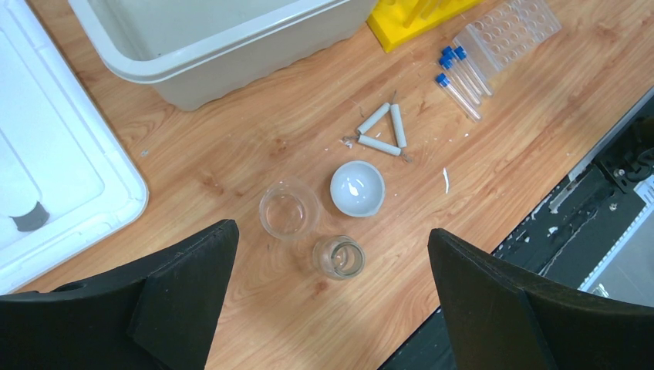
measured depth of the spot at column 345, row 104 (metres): 0.42
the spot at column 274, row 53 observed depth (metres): 0.34
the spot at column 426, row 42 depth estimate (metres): 0.46
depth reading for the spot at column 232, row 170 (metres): 0.38
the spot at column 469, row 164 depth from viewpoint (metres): 0.44
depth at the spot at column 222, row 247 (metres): 0.13
